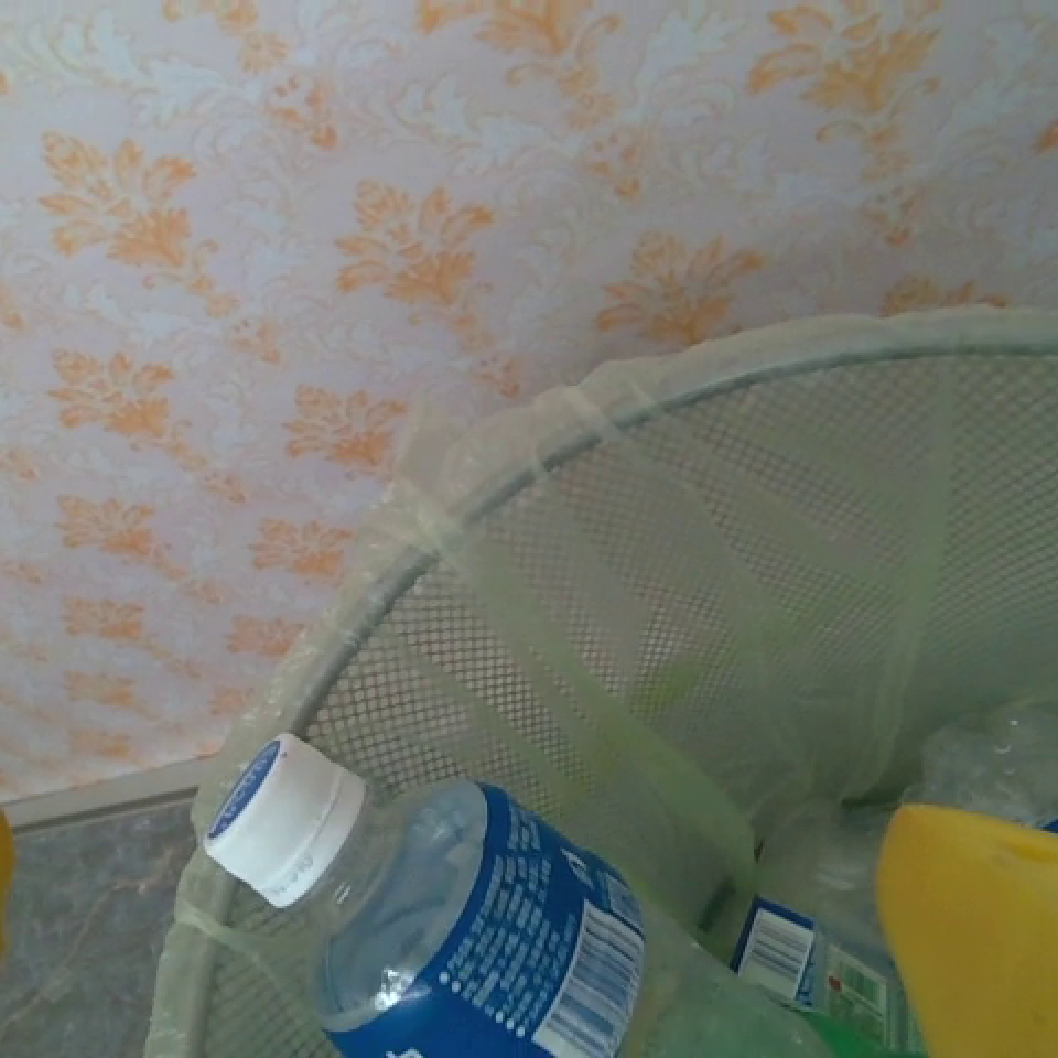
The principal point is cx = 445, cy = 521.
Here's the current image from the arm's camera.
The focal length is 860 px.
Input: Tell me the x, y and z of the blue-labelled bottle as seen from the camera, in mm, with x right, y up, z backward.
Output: [5, -83, -172]
